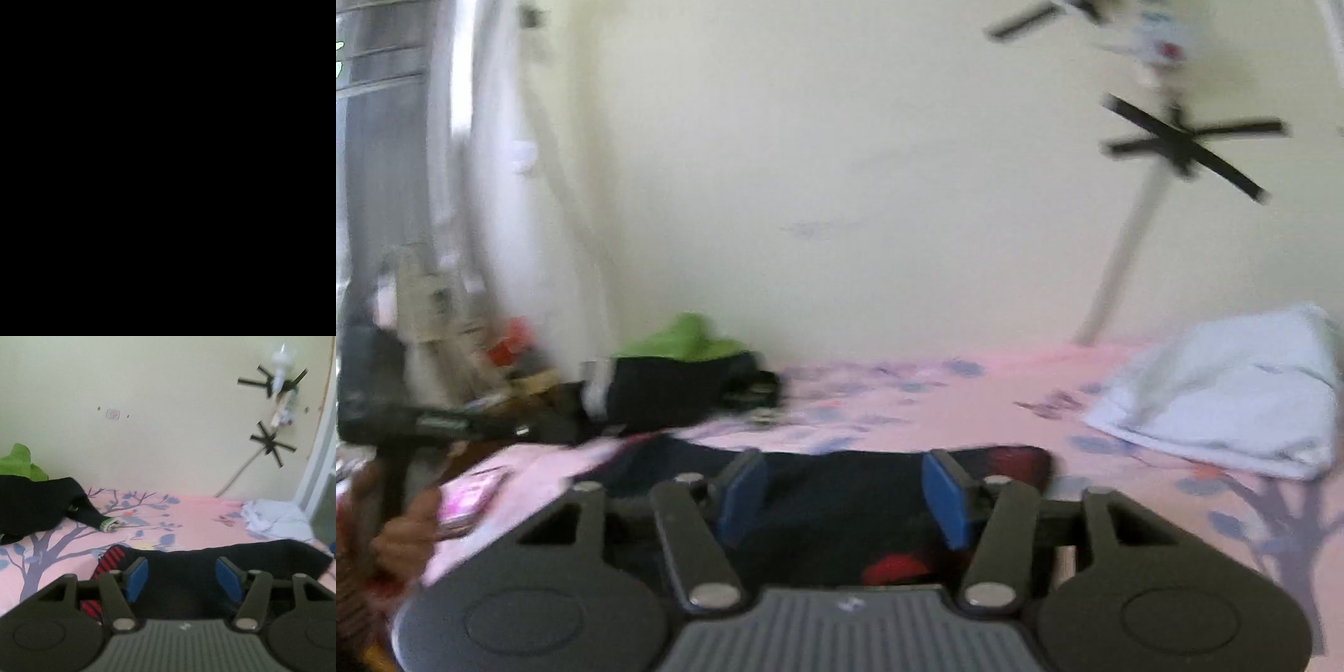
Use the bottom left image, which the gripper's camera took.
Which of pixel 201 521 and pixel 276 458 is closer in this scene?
pixel 201 521

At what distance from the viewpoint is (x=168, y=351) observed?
0.430 metres

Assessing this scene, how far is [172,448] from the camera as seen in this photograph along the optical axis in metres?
0.543

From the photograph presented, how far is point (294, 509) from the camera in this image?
0.561m

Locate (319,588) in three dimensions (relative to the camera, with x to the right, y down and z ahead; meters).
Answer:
(0.066, 0.036, 0.069)

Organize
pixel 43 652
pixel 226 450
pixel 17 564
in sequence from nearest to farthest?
1. pixel 43 652
2. pixel 17 564
3. pixel 226 450

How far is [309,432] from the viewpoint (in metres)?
0.634

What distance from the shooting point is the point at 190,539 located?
0.404m

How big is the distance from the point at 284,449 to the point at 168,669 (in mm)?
759

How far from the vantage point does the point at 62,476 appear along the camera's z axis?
1.622 feet

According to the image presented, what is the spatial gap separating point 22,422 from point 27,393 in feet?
0.250

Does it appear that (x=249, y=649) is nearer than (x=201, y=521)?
Yes

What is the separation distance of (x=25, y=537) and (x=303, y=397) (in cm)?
88.1

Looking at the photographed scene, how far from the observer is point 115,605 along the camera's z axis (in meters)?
0.070

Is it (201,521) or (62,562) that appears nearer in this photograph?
(62,562)

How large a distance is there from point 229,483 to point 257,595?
1.939 feet

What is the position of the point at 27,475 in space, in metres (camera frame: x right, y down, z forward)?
(-0.278, -0.060, 0.345)

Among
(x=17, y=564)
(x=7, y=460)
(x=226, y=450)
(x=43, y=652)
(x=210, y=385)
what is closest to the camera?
(x=43, y=652)

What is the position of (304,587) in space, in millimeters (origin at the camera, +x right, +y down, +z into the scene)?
(62, 38, 76)

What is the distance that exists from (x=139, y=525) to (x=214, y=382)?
0.417 meters

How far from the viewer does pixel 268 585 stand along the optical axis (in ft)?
0.258

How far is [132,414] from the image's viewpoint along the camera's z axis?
0.478 meters

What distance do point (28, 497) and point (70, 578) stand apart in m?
0.292
